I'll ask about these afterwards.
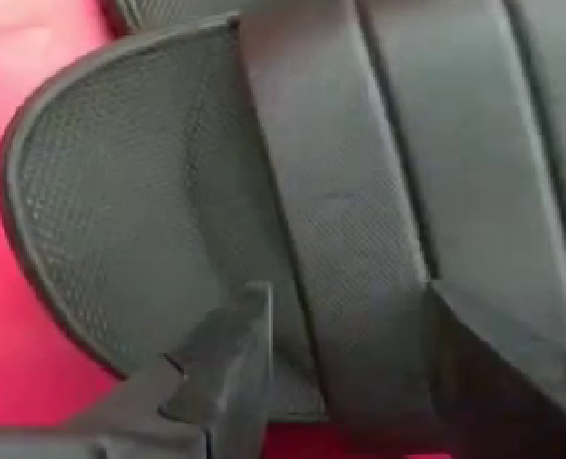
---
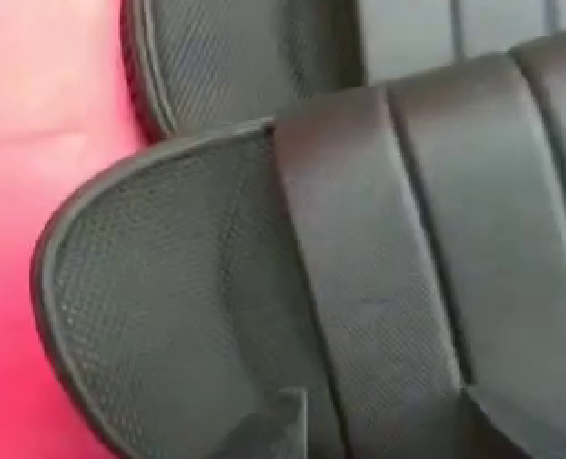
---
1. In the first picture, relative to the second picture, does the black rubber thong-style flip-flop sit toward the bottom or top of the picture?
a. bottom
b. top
b
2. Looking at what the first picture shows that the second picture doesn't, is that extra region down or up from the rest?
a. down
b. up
a
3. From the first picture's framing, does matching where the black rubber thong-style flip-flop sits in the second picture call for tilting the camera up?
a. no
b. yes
b
